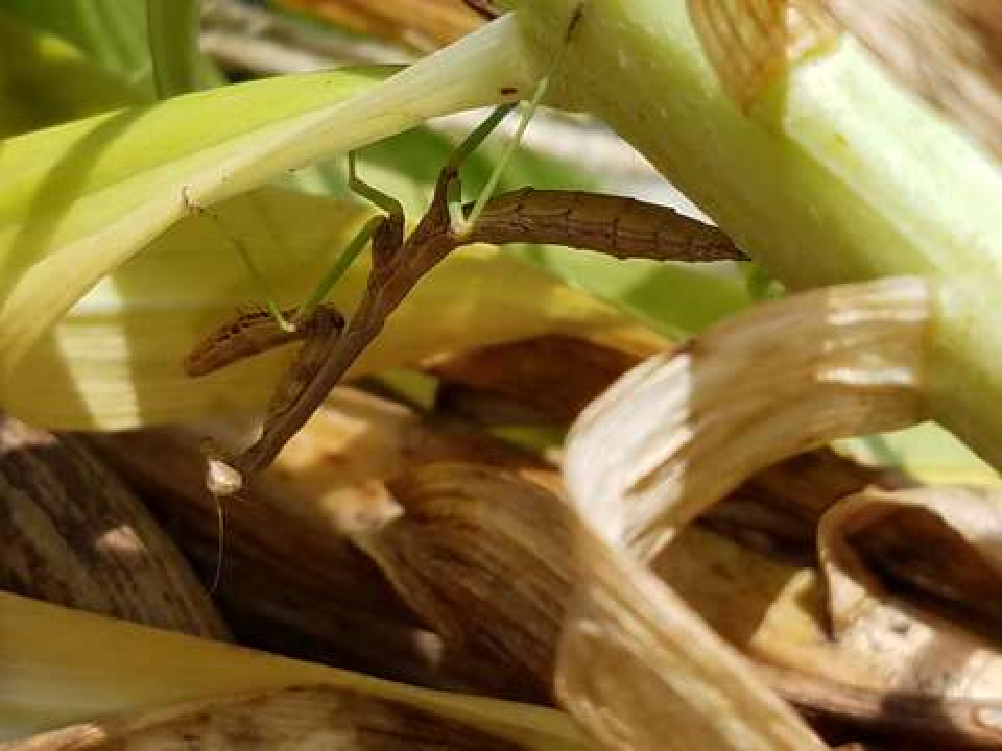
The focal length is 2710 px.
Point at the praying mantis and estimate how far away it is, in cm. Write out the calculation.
Location: (414, 263)
Edge pixels: (188, 372), (669, 209)
Size in pixels = sqrt((669 - 188)^2 + (372 - 209)^2) = 508 px
Physical size: about 5.4 cm
Distance = focal length * physical size / size in pixels = 2710 * 5.4 / 508 = 28.8 cm
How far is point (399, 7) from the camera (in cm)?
35.7
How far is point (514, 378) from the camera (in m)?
0.319
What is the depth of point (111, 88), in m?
0.326
